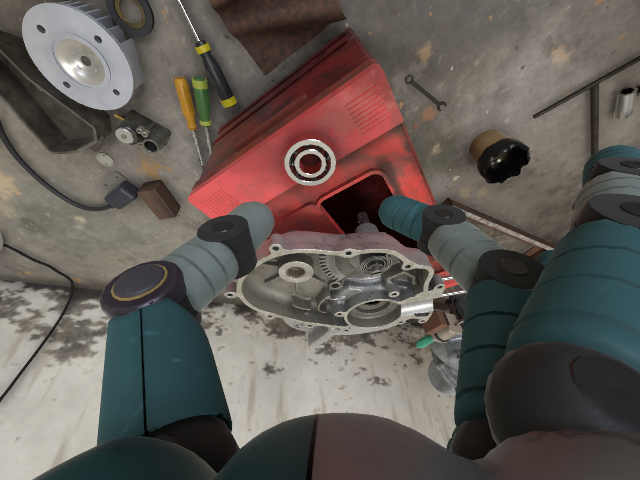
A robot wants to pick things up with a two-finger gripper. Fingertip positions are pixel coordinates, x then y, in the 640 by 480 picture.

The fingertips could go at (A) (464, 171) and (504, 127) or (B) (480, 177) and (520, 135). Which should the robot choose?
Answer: B

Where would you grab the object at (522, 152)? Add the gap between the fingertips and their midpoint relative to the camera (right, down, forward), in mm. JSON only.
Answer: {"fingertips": [[475, 174], [523, 137]], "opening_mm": 90, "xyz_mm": [327, -153, 488]}

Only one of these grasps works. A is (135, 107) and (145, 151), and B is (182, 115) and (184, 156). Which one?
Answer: A

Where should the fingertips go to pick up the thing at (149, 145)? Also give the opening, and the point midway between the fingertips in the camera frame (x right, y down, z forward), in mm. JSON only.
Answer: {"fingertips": [[116, 113], [168, 151]], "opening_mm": 86, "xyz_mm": [-295, -178, 447]}

